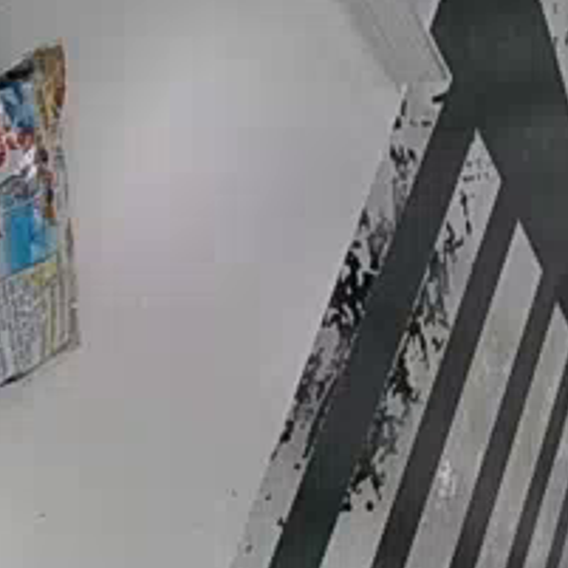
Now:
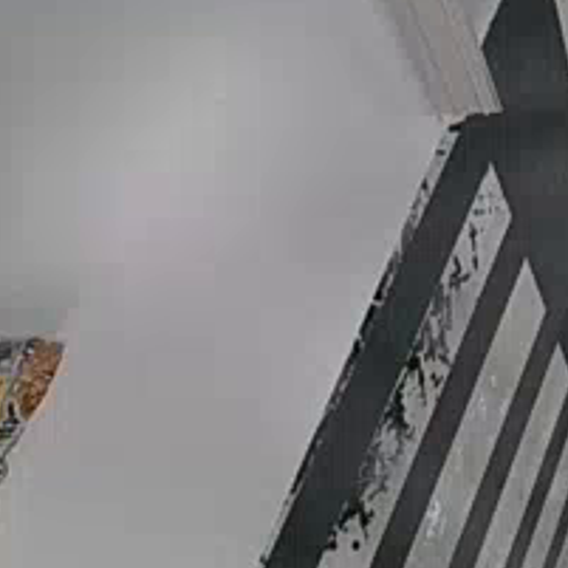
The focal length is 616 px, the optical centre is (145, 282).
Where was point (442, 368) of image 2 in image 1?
[442, 332]
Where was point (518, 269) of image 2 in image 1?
[511, 232]
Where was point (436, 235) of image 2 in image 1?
[426, 202]
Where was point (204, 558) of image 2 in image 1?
[221, 461]
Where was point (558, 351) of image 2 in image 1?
[557, 311]
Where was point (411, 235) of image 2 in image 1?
[402, 204]
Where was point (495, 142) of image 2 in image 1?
[480, 109]
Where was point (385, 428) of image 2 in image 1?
[391, 392]
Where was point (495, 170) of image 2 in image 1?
[482, 137]
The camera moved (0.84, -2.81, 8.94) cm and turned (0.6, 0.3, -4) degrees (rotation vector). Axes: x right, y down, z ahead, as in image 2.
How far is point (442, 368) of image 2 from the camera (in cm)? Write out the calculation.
In image 1: (442, 332)
Lens distortion: small
Without the rotation = (442, 332) rotated by (-0.6, -0.3, 4) degrees = (434, 359)
Parallax in y = 359 − 368 = -9 px, too small to triangulate
Estimated depth ≈ 246.7 cm
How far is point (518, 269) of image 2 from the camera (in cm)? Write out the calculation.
In image 1: (511, 232)
Lens distortion: small
Without the rotation = (511, 232) rotated by (-0.6, -0.3, 4) degrees = (509, 264)
Parallax in x = 509 − 518 = -9 px, too small to triangulate
Estimated depth ≈ 287.5 cm
